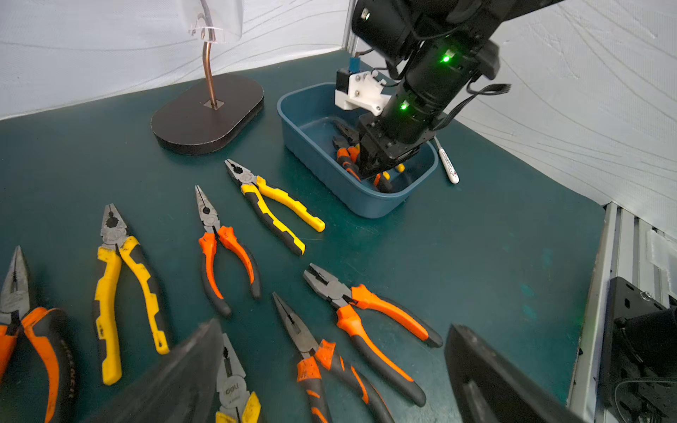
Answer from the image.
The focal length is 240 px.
(1) Which one is closer to the lens, the white-handled spoon at column 446, row 164 or the blue storage box at column 311, row 146, in this image?
Solution: That would be the blue storage box.
(2) Which one is closer to the lens, the spot at column 157, row 272 or the spot at column 498, row 226, in this image?
Solution: That would be the spot at column 157, row 272.
(3) Which one is closer to the lens, the spot at column 248, row 237 or the spot at column 404, row 209, in this image?
Solution: That would be the spot at column 248, row 237.
(4) What's the distance from my viewpoint to the spot at column 375, row 170? Give it in mm.
Solution: Looks like 326 millimetres.
(5) i need the depth for the spot at column 97, row 190
Give it in mm.
Solution: Roughly 298 millimetres from the viewpoint.
(6) the depth at the spot at column 177, row 202? Give it in mm.
Solution: Its depth is about 307 millimetres.
(7) Distance from the spot at column 498, row 226 to the blue storage box at column 311, row 146? Give it in mm.
Solution: 320 millimetres
(8) I need the actual distance from the spot at column 97, row 190 to the spot at column 375, row 170, not the on-screen one. Give it in mm.
Solution: Somewhere around 357 millimetres.
